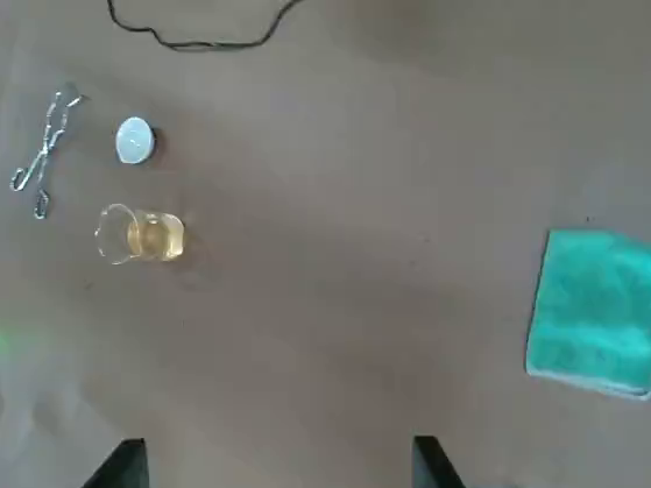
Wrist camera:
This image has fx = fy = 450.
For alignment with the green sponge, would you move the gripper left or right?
right
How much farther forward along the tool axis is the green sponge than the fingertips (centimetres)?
26.9 centimeters
